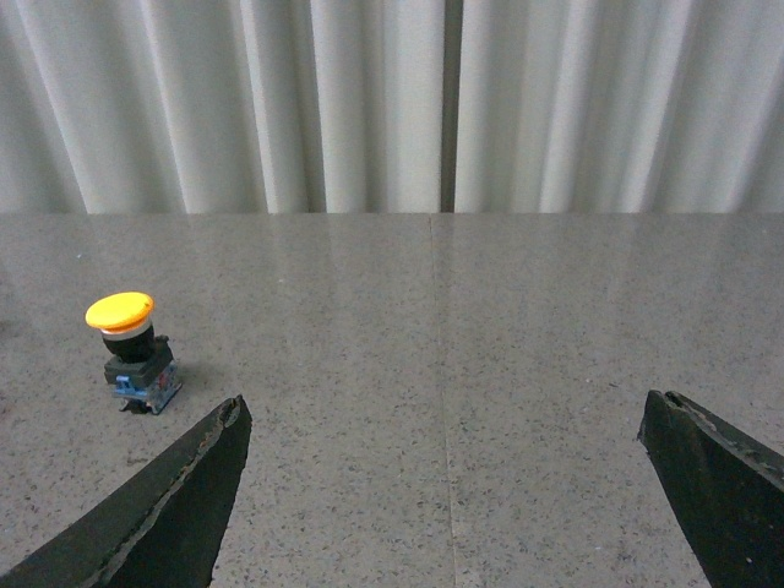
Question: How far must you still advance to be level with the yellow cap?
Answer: The yellow cap: 17cm.

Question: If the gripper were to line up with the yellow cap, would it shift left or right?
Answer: Hmm, left.

